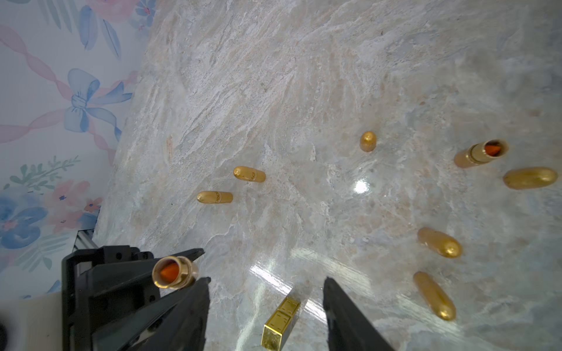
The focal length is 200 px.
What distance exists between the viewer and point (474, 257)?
0.210 meters

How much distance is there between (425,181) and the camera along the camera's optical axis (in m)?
0.235

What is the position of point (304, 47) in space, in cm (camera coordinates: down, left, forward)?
(-19.4, -5.8, 31.7)

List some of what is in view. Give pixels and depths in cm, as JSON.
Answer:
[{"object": "square tube", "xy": [279, 323], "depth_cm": 23.3}]

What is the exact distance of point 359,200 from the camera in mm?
263

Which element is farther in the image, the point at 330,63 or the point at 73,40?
the point at 73,40

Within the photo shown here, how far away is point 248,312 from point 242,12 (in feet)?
1.652

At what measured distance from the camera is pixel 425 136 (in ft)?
0.784

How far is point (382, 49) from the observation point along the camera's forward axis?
269 mm

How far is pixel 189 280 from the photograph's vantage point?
142mm

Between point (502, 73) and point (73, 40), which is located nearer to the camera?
point (502, 73)

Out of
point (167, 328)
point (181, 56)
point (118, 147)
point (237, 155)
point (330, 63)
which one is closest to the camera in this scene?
point (167, 328)

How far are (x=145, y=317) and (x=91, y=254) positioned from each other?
78 millimetres

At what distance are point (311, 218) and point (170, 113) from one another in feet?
1.219

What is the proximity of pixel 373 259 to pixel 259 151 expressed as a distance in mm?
221

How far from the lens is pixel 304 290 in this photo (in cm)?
28.1

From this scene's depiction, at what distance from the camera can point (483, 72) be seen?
8.76 inches

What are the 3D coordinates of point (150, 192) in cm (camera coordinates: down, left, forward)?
(3.5, 26.9, 44.7)
